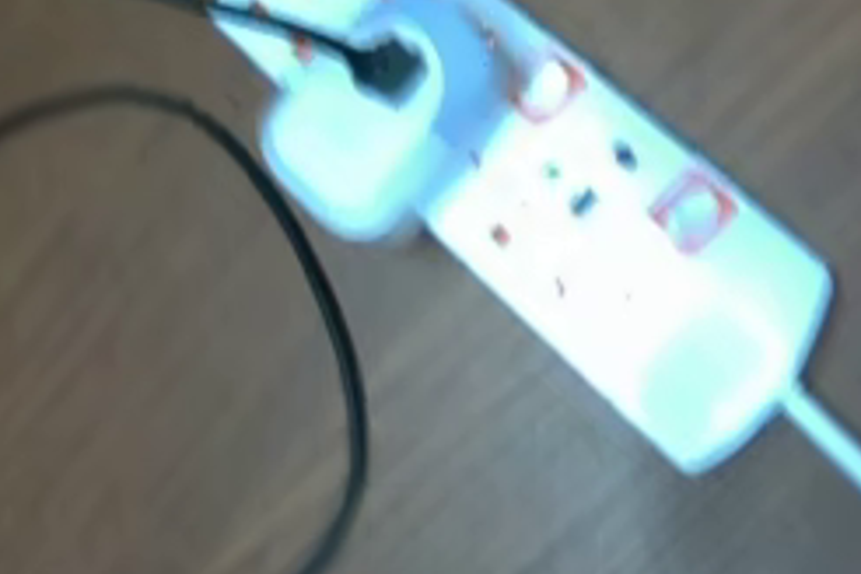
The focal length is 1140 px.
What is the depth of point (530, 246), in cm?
31.9
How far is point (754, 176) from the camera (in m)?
0.325
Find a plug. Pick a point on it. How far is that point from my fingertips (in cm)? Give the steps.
Where the fingertips would meet: at (348, 549), depth ≈ 9.5 cm
Plug: at (379, 120), depth ≈ 30.5 cm
Forward = object depth - fingertip depth = 30.5 - 9.5 = 21.0 cm
Right of the fingertips ≈ 0.8 cm
Down from the fingertips ≈ -3.8 cm
Distance = sqrt(forward^2 + right^2 + down^2) = sqrt(21.0^2 + 0.8^2 + (-3.8)^2) = 21.4 cm
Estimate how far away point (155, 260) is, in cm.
39.0
